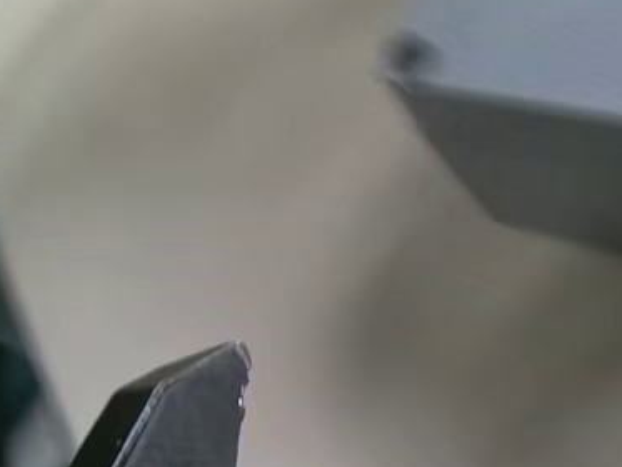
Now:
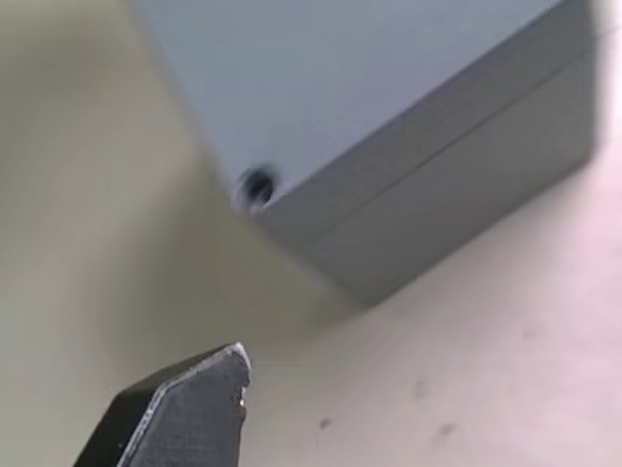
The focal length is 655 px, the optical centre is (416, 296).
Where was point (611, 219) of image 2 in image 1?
out of view
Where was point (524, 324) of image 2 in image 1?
out of view
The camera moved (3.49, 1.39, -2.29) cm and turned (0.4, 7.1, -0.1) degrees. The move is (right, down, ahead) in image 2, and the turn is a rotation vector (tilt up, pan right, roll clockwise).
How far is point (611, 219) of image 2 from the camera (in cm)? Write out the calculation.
Same point in image 1: out of view, so can't triangulate
Estimated depth ≈ 14.9 cm
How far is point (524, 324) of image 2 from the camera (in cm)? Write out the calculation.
Same point in image 1: out of view, so can't triangulate
Estimated depth ≈ 14.6 cm
